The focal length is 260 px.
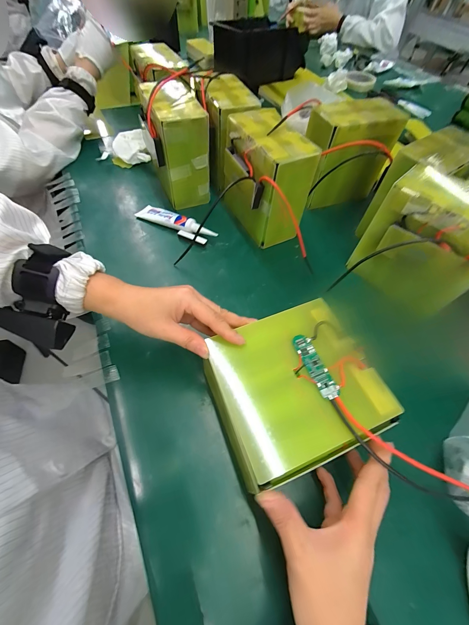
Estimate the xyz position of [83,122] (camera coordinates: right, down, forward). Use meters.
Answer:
(-0.320, -0.402, 0.551)

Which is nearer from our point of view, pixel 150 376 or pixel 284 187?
pixel 150 376

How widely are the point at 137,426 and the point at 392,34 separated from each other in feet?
5.011

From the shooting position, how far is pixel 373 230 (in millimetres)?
351

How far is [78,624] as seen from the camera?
191 mm

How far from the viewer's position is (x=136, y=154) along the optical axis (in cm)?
52.7

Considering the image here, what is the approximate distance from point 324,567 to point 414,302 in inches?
12.79

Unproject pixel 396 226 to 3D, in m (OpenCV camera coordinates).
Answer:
(0.202, -0.107, 0.324)

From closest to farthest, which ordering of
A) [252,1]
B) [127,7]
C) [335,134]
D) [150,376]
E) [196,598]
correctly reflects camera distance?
[196,598] → [150,376] → [335,134] → [127,7] → [252,1]

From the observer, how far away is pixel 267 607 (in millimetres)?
218

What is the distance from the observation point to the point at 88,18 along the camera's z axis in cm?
46.4

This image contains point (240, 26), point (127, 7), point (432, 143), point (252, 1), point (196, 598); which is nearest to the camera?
point (196, 598)

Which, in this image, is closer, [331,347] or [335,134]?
[331,347]

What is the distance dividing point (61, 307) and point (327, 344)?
0.906ft

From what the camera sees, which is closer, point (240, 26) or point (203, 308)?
point (203, 308)

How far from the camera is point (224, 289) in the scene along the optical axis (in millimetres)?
388

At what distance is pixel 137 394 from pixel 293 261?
308 millimetres

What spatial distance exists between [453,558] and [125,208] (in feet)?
2.026

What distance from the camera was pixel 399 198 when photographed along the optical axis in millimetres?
311

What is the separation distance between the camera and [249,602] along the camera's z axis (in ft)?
0.719

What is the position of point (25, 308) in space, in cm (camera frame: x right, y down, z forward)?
(-20.5, -0.4, 25.6)

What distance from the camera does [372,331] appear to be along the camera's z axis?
39.8 centimetres

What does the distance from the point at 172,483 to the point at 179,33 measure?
1.552 metres
